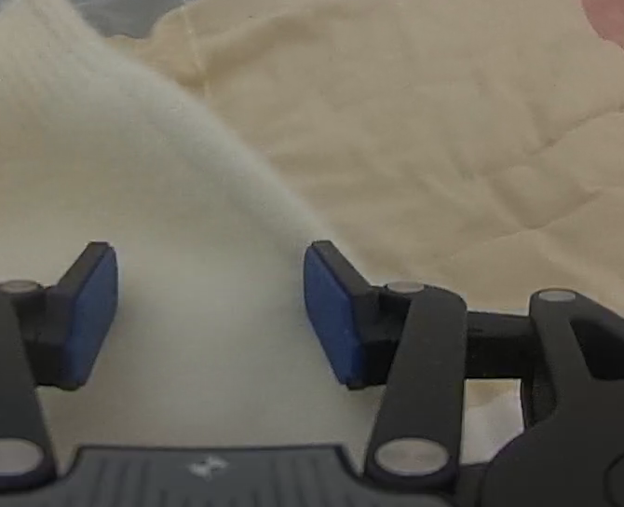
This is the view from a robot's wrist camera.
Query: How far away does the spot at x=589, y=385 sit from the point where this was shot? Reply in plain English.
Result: The spot at x=589, y=385 appears at a camera distance of 7.4 centimetres.
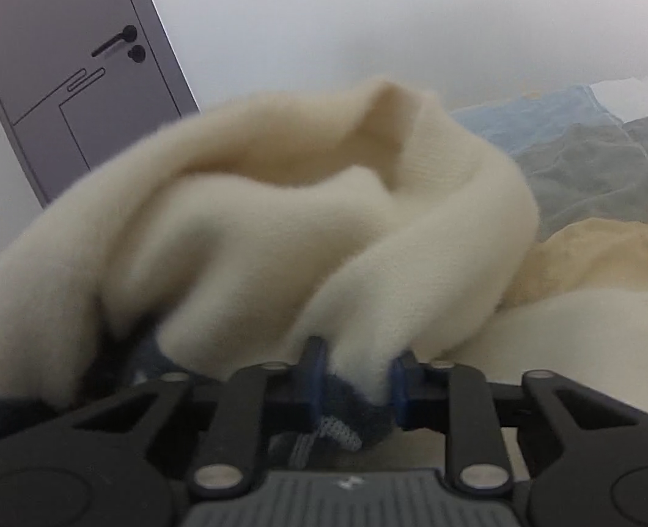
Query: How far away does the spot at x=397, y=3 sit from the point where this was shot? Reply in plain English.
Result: The spot at x=397, y=3 appears at a camera distance of 89.8 centimetres.
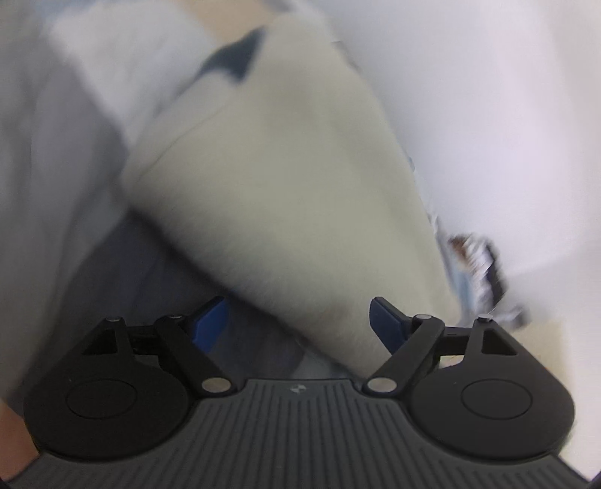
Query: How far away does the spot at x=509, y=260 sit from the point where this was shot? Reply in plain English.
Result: The spot at x=509, y=260 appears at a camera distance of 148.7 centimetres.
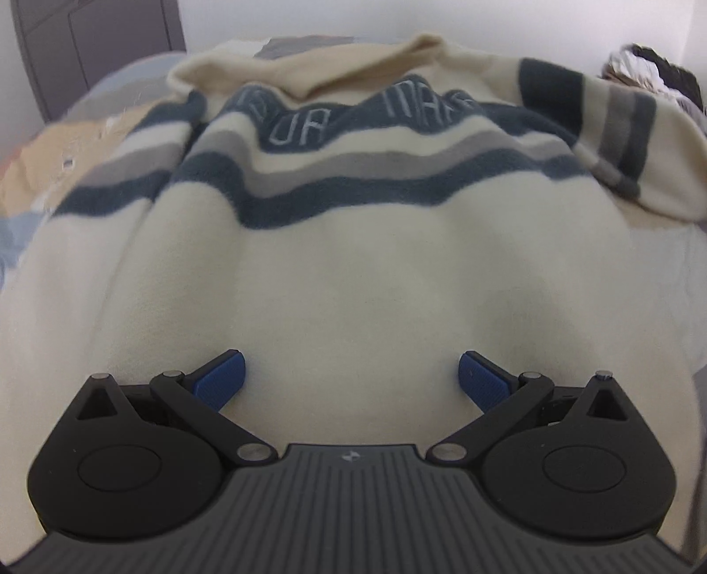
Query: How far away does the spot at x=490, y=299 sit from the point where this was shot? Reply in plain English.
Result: The spot at x=490, y=299 appears at a camera distance of 15.0 centimetres.
